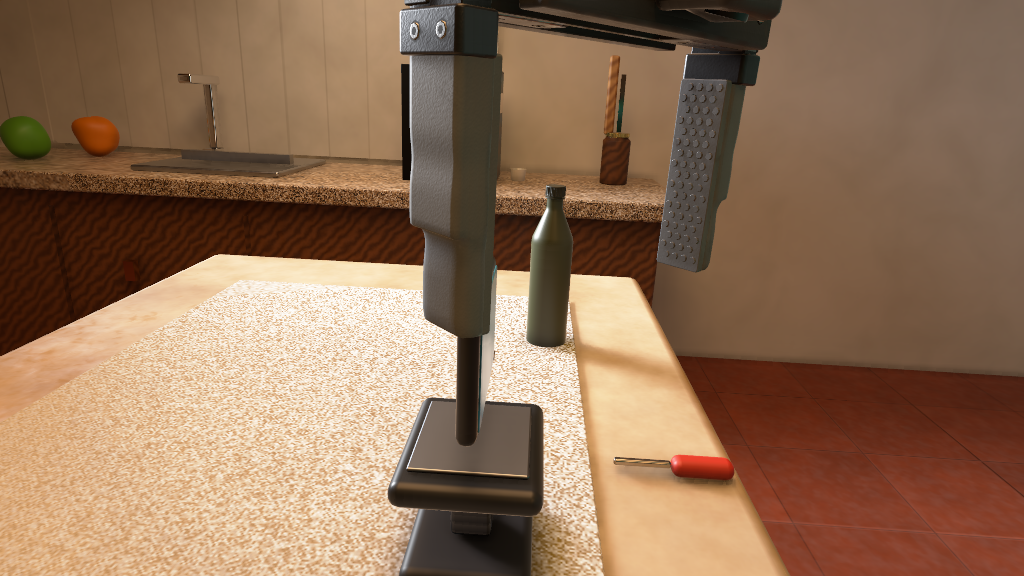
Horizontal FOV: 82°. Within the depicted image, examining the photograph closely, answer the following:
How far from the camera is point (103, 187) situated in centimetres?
222.6

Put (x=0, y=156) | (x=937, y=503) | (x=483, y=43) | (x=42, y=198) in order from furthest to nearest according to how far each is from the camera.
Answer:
1. (x=0, y=156)
2. (x=42, y=198)
3. (x=937, y=503)
4. (x=483, y=43)

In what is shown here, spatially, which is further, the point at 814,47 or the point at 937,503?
the point at 814,47

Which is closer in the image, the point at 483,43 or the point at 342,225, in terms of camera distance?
the point at 483,43

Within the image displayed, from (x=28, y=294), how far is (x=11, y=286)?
0.239 ft

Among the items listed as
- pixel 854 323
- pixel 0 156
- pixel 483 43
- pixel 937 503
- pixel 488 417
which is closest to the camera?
pixel 483 43

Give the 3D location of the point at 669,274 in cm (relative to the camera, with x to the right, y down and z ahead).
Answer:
(80.2, -6.9, 300.8)

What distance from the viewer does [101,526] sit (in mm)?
544

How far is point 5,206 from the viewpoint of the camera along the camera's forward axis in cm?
234.2

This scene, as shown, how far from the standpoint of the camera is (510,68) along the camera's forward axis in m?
2.749

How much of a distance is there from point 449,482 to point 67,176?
246.7cm

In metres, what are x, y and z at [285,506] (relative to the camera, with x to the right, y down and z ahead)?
(-0.223, 0.215, 0.581)

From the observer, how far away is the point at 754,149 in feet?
9.195

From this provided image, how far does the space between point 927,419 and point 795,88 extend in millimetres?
1587

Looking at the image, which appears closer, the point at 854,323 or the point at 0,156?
the point at 0,156

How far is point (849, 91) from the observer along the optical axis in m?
2.705

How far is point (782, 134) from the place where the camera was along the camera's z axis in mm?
2776

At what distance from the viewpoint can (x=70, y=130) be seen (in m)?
2.929

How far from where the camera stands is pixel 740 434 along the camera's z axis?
2405mm

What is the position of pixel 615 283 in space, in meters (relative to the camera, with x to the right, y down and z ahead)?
(0.241, -0.010, 1.375)

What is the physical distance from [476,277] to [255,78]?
3.078 metres

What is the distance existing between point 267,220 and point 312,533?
1980 millimetres

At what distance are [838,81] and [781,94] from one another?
0.831 feet
